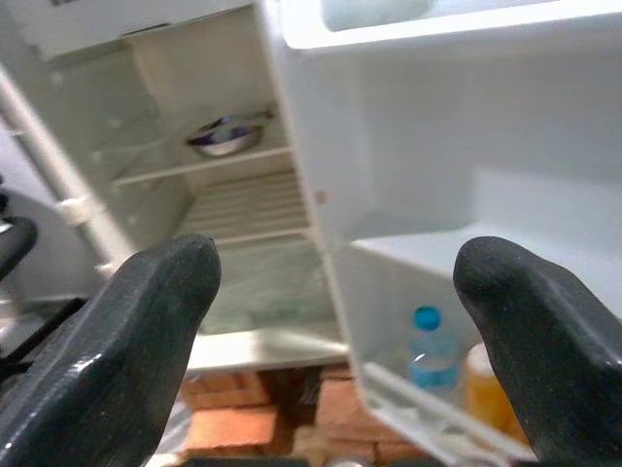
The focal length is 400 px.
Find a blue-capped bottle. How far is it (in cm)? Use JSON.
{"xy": [432, 364], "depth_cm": 49.6}
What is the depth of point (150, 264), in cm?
7.4
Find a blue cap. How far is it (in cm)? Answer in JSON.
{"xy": [426, 316], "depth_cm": 47.5}
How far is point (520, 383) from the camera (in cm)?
7.8
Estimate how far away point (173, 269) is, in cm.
7.6
